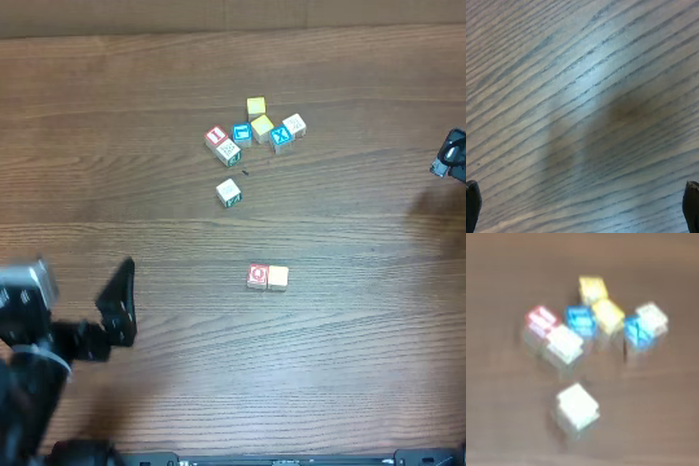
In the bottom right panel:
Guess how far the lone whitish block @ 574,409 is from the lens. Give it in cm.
46.7 centimetres from the camera.
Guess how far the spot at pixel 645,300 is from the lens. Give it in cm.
64.4 centimetres from the camera.
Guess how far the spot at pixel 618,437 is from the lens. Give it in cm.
49.9 centimetres from the camera.
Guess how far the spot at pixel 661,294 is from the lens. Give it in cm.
66.1 centimetres from the camera.
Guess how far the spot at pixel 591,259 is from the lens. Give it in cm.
66.4 centimetres from the camera.
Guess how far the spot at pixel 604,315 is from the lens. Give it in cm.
55.7 centimetres from the camera.
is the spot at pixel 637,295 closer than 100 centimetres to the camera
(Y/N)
Y
